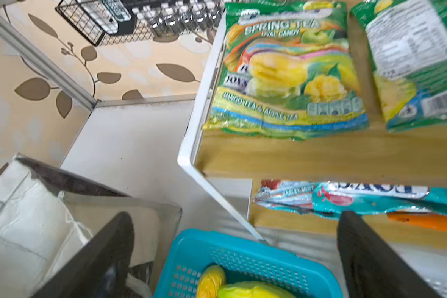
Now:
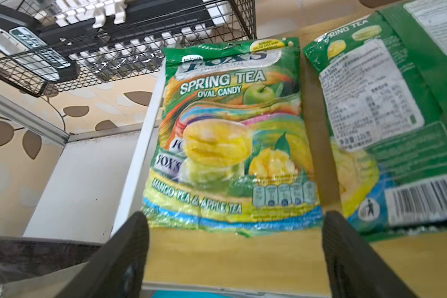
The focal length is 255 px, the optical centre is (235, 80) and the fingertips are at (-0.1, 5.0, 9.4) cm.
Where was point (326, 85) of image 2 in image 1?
[372, 33]
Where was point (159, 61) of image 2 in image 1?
[211, 20]
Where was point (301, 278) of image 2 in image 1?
[344, 166]
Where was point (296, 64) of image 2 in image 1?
[344, 20]
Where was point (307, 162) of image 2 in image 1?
[355, 84]
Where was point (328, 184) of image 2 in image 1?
[370, 105]
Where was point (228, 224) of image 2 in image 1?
[286, 127]
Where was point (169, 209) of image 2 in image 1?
[238, 113]
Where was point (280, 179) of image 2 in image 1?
[331, 97]
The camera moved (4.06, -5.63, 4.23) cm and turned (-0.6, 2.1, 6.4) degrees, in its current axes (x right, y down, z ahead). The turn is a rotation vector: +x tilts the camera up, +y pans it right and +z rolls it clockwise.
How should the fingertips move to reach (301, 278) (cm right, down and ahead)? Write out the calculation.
In image 1: (344, 166)
Lens distortion: small
With the camera's turn undone = (344, 166) rotated by (0.6, -2.1, -6.4) degrees = (341, 150)
Shift in y = 150 - 278 = -128 px
Pixels from centre = 150 - 80 = 70 px
Depth = (focal length × move down - pixels from centre × move ahead) / shift = (255 × (-5.63) - 70 × 4.23) / (-128) = (-1435.65 - 296.1) / (-128) = -1731.75 / (-128) = 13.5 cm
Right of the camera ≈ 3.5 cm
Down from the camera ≈ 9.8 cm
From the fingertips = (right, down, depth) - fingertips = (3.5, 9.8, 13.5) - (-0.1, 5.0, 9.4) = (3.6, 4.8, 4.1) cm
Between the fingers? no
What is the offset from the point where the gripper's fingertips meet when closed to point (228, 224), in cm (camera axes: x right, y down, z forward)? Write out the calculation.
In image 1: (286, 127)
Lens distortion: small
With the camera's turn undone = (286, 127) rotated by (0.6, -2.1, -6.4) degrees = (281, 119)
Shift in y = 119 - 224 = -105 px
Pixels from centre = 119 - 80 = 39 px
Depth = (focal length × move down - pixels from centre × move ahead) / shift = (255 × (-5.63) - 39 × 4.23) / (-105) = (-1435.65 - 164.97) / (-105) = -1600.62 / (-105) = 15.2 cm
Right of the camera ≈ -0.4 cm
Down from the camera ≈ 8.1 cm
From the fingertips = (right, down, depth) - fingertips = (-0.4, 8.1, 15.2) - (-0.1, 5.0, 9.4) = (-0.3, 3.1, 5.8) cm
Between the fingers? no
